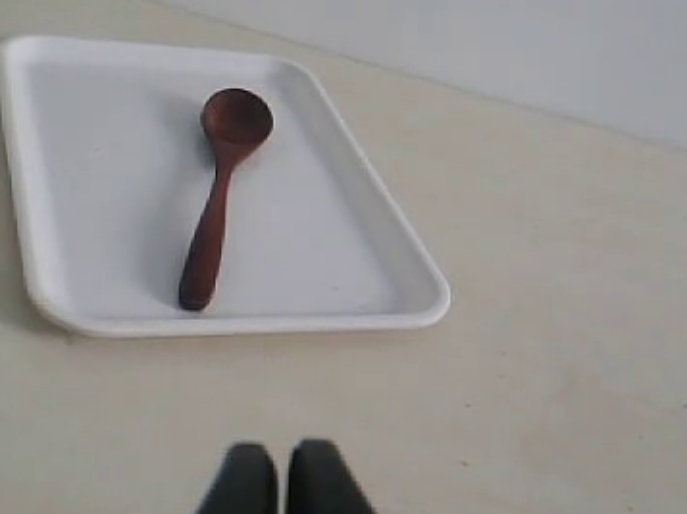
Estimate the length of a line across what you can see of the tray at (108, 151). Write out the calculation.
True size ≈ 19.5 cm
Edges: (13, 188), (377, 178)
Size in pixels = √((377 − 13)² + (188 − 178)²) = 364 px
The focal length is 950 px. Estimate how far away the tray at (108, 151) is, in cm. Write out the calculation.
Distance = focal length × true size ÷ size in pixels = 950 × 19.5 ÷ 364 = 50.9 cm
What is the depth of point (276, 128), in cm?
56.0
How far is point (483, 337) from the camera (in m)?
0.446
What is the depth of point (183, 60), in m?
0.591
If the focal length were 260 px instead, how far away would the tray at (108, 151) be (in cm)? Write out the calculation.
Distance = focal length × true size ÷ size in pixels = 260 × 19.5 ÷ 364 = 13.9 cm
